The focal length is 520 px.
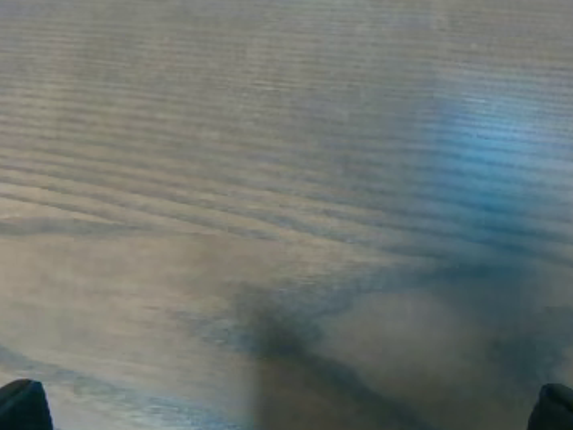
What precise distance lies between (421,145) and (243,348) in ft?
0.376

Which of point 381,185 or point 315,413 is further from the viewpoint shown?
point 381,185

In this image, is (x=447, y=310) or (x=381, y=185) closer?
(x=447, y=310)

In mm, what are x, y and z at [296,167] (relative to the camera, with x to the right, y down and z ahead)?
(4, -21, 230)

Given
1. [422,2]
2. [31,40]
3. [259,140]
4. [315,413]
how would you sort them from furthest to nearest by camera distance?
1. [31,40]
2. [422,2]
3. [259,140]
4. [315,413]

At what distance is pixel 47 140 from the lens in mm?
255

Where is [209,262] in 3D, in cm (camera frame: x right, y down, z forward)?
(-3.2, 2.0, 21.6)

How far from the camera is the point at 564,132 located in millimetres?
221

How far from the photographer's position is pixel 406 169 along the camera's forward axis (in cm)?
22.3

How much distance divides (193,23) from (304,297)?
162 millimetres

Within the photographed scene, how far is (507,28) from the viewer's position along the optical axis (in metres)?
0.249

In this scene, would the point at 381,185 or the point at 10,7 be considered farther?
the point at 10,7

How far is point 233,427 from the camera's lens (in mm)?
187

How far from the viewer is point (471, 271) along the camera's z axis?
201 millimetres

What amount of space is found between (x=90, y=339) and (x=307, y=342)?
3.44 inches

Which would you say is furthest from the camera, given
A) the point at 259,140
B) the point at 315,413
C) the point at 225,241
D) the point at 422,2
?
the point at 422,2

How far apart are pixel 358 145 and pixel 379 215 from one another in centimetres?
3.6

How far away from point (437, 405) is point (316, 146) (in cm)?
11.7

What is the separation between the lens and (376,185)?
222mm

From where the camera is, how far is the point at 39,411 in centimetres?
9.3

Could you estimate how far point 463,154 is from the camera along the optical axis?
0.223m

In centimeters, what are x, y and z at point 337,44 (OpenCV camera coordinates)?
(2.5, -8.4, 25.8)

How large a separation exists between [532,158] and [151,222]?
0.164 m
